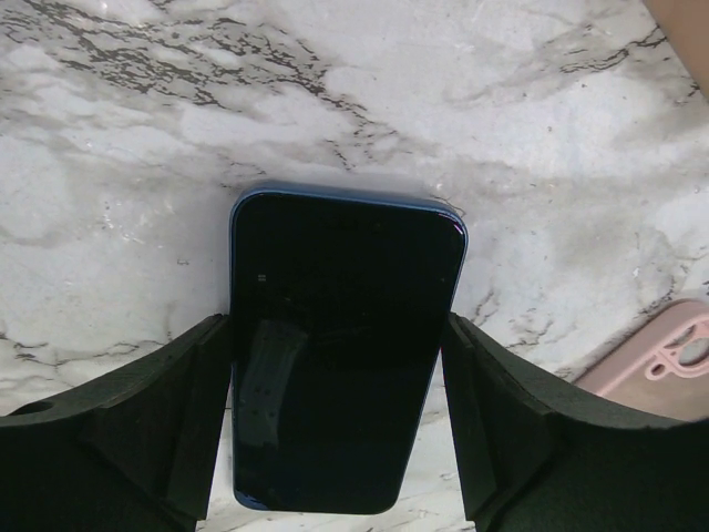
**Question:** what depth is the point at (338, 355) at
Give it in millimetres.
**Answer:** 148 millimetres.

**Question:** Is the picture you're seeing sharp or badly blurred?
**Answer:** Fairly sharp, slightly grainy

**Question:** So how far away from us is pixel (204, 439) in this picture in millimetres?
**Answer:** 115 millimetres.

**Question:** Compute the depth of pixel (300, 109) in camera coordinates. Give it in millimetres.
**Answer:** 123 millimetres.

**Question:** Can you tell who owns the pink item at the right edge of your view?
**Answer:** No, I can't tell from the photo who owns it.

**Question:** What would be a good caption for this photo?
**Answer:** A robot gripper closes around a dark, blue-edged phone on a marble-patterned surface.

